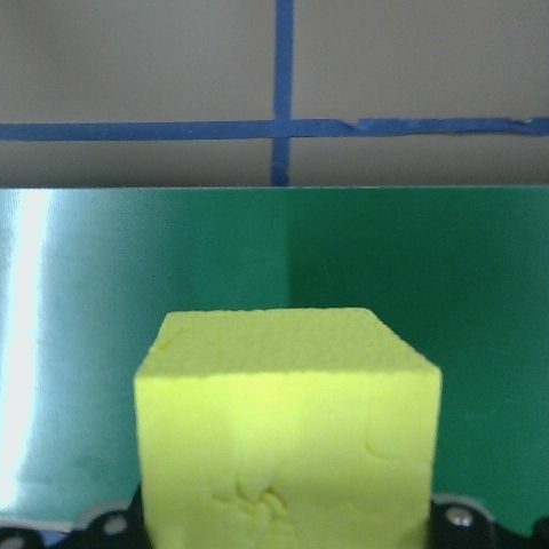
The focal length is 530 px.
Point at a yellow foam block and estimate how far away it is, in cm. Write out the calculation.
Location: (288, 420)
Opposite edges: (138, 428), (436, 428)
Size in pixels = 436 - 138 = 298 px
Actual size ~ 6.2 cm
Distance = focal length * actual size / size in pixels = 530 * 6.2 / 298 = 11.0 cm
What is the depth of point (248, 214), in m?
0.225
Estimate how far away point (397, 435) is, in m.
0.110
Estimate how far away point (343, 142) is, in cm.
28.8
